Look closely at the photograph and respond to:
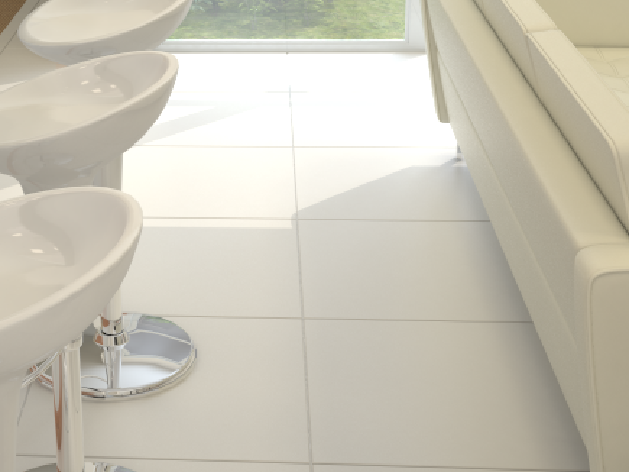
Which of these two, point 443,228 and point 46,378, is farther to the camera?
point 443,228

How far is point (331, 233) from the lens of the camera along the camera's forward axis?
4176 mm

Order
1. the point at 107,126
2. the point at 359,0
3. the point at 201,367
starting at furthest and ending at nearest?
1. the point at 359,0
2. the point at 201,367
3. the point at 107,126

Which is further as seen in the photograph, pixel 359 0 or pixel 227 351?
pixel 359 0

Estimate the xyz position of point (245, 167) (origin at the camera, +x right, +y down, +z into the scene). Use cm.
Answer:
(-25, -25, 471)

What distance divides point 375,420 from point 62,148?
129 centimetres

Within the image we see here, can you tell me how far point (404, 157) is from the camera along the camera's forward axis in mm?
4839

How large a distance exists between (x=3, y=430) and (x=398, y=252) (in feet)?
7.93

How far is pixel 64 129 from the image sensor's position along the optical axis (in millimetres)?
2152

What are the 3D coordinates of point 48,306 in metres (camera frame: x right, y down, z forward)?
(-0.31, 0.08, 1.51)

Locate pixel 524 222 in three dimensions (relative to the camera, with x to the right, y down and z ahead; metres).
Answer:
(0.47, -0.04, 3.03)

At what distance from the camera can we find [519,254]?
324cm

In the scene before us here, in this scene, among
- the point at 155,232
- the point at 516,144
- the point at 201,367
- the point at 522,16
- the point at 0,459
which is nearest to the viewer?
the point at 0,459

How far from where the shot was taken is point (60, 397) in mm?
2580

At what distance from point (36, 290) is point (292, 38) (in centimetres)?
451

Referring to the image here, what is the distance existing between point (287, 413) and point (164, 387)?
0.32 m

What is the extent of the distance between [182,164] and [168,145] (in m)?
0.21

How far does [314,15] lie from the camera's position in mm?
6086

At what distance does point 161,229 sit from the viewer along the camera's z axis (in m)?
4.17

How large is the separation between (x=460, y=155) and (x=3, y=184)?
5.49 ft

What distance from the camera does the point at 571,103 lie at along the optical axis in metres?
2.58

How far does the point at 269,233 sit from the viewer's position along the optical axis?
416cm

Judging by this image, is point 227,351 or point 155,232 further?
point 155,232
